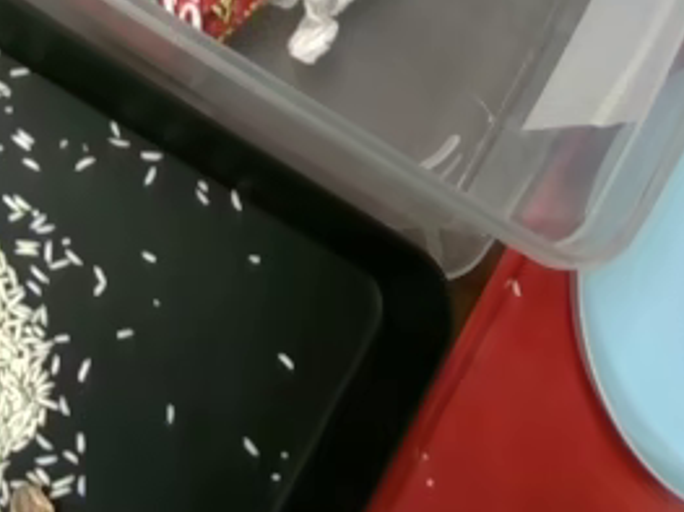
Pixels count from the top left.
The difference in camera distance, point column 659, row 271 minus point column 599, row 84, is 7 centimeters.
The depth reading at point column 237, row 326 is 29 centimeters.
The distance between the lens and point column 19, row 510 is 27 centimeters.
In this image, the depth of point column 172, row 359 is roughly 28 centimeters.
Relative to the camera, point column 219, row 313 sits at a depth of 29 centimeters.
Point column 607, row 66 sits 26 centimeters from the camera.
